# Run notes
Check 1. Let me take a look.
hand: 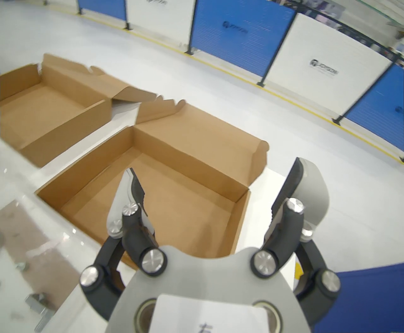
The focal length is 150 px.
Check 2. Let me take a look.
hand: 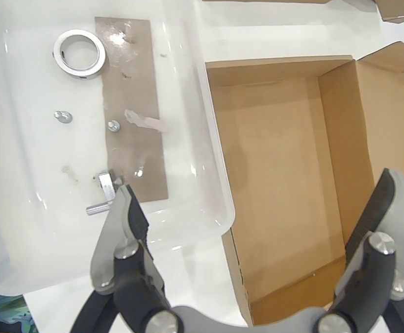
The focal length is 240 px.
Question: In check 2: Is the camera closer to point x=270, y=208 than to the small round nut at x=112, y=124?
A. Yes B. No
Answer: B

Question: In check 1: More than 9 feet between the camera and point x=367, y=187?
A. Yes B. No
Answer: B

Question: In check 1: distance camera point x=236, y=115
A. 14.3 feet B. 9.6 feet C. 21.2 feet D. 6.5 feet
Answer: D

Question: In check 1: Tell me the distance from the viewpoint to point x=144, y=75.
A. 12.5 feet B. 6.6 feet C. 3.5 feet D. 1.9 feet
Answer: B

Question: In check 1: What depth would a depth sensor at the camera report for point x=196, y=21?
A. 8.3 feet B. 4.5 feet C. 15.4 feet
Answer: A

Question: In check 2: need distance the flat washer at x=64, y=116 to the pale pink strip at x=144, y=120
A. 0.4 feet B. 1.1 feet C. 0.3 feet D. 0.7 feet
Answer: C

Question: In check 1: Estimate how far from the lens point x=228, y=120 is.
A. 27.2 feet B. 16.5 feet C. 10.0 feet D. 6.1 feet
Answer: D

